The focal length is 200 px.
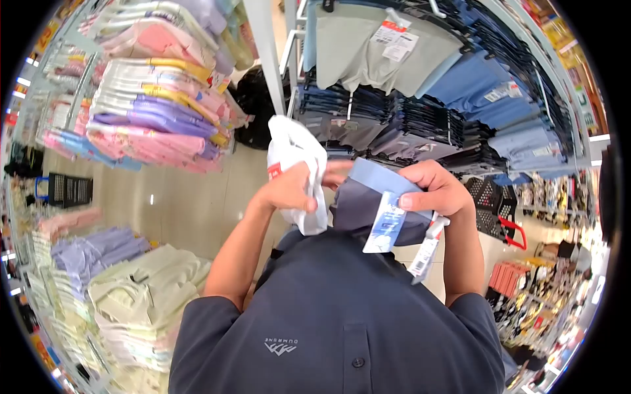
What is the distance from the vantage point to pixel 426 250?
230mm

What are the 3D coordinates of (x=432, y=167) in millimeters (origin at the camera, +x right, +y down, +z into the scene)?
(154, -34, 211)

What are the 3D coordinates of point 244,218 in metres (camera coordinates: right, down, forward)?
(-0.107, 0.041, 0.339)

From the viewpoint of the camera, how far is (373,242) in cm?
22.5

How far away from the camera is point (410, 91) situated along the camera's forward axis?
437 mm

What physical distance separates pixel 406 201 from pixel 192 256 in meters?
1.010

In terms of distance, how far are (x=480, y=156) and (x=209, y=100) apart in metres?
1.068

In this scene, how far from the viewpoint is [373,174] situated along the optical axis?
0.226m

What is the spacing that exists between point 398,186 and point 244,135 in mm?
1253

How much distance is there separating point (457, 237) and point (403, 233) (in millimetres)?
104

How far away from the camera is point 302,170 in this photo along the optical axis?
1.049ft

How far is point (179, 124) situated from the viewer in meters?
0.455

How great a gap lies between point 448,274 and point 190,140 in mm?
706

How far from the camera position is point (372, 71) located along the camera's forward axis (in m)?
0.384

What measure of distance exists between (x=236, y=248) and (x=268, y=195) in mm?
112

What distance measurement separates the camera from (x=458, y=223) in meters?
0.241

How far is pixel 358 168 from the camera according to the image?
0.242m

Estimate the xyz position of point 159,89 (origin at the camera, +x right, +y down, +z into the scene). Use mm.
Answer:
(-380, -274, 365)
